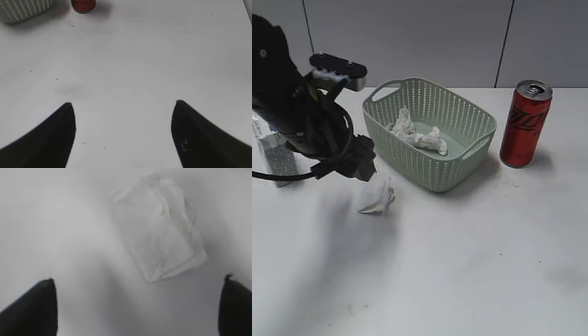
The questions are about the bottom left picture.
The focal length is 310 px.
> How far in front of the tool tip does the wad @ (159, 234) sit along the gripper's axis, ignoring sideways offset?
0.08 meters
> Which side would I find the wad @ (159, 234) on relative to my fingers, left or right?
right
